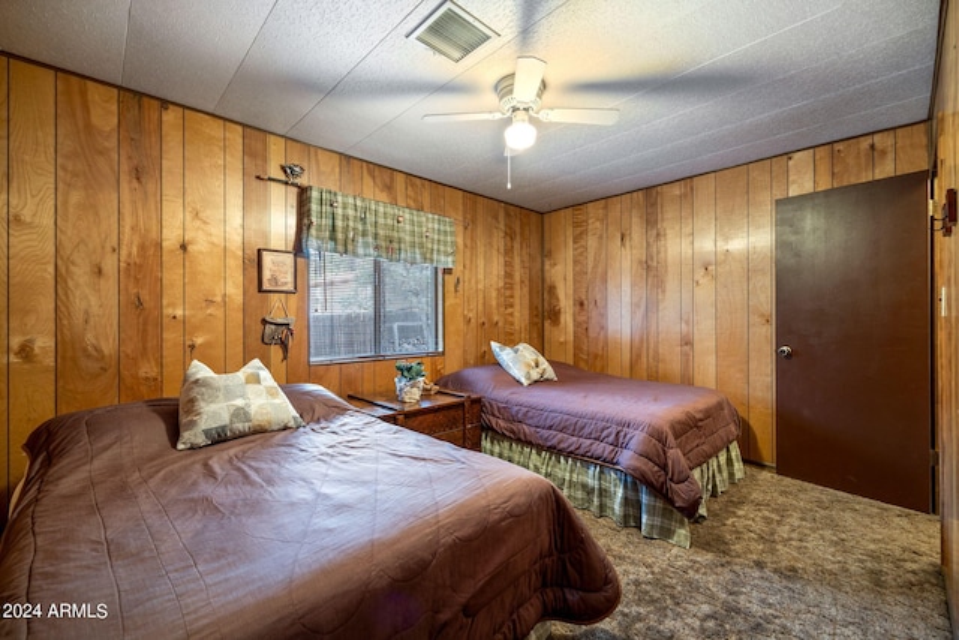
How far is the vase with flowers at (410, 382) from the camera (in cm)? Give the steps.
Endpoints: (410, 361), (410, 403)
Actual size ≈ 28.6 cm
Apparent size = 403 − 361 = 42 px
Focal length ≈ 410 px
Depth = focal length × actual size / apparent size = 410 × 28.6 / 42 = 279.2 cm
